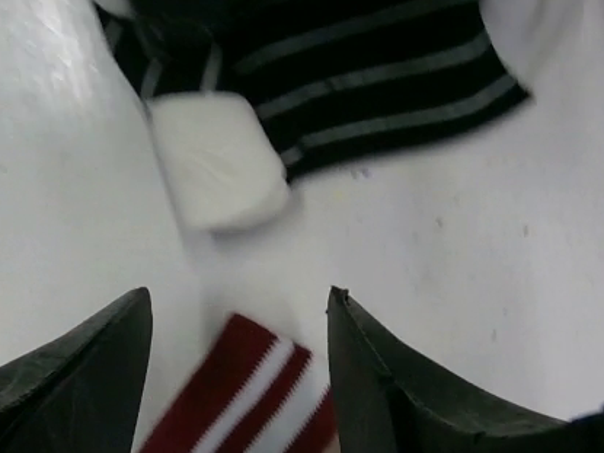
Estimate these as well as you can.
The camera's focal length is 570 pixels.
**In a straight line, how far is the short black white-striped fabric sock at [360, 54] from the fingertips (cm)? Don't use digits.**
nine centimetres

